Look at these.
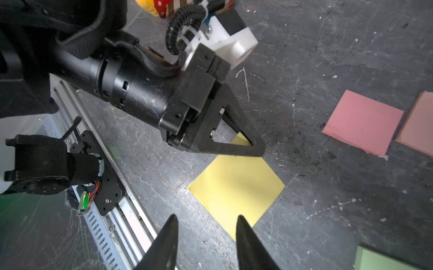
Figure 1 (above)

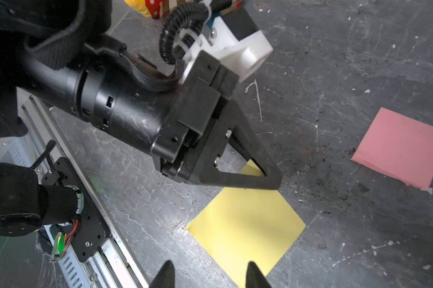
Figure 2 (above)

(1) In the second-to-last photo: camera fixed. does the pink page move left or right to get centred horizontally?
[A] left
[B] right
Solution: [A]
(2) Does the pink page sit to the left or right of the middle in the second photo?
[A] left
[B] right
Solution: [B]
